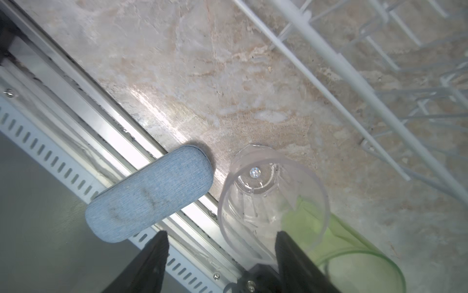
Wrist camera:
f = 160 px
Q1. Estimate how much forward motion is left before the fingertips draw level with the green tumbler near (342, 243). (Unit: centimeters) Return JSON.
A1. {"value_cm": 2.4}

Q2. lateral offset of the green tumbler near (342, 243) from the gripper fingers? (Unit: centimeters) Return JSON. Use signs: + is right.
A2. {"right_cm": 10.1}

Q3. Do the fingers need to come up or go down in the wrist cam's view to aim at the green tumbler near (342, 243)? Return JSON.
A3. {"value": "down"}

